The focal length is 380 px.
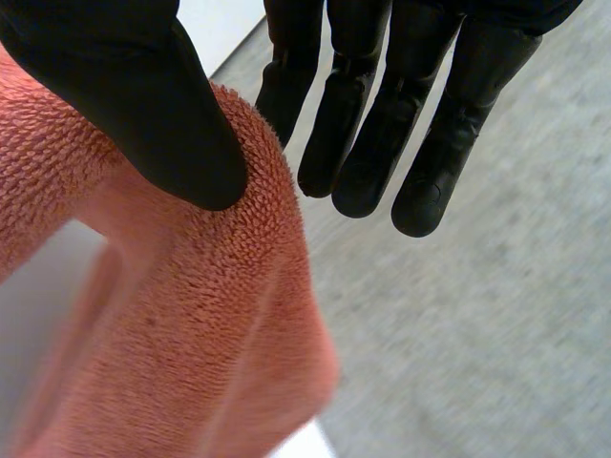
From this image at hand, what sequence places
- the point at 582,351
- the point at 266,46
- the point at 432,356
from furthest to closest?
1. the point at 266,46
2. the point at 432,356
3. the point at 582,351

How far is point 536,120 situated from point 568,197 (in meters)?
0.129

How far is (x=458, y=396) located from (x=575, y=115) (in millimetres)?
440

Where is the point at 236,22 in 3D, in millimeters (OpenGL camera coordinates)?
(-162, 499, -916)

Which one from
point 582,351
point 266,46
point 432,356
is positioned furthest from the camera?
point 266,46

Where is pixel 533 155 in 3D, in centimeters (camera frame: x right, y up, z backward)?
(34.6, 10.6, -55.8)

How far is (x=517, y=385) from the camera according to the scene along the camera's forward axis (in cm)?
49.9

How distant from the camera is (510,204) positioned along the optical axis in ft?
1.829

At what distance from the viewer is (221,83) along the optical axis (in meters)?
0.973

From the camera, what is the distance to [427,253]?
1.974ft

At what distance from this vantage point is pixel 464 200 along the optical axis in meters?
0.592

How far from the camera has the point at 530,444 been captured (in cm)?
47.7

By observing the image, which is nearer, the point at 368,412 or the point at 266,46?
the point at 368,412

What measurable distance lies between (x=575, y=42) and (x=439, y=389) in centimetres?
56.2

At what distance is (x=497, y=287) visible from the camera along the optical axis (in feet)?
1.769

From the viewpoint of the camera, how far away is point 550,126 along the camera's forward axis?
55.6 centimetres

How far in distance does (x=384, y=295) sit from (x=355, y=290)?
0.169 feet

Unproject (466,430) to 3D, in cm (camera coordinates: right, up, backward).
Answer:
(22.7, -28.4, -51.5)

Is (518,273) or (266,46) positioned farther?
(266,46)

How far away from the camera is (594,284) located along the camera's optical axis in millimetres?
484

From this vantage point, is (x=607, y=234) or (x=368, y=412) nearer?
(x=607, y=234)

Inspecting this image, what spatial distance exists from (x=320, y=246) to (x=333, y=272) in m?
0.057

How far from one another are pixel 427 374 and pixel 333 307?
184 mm
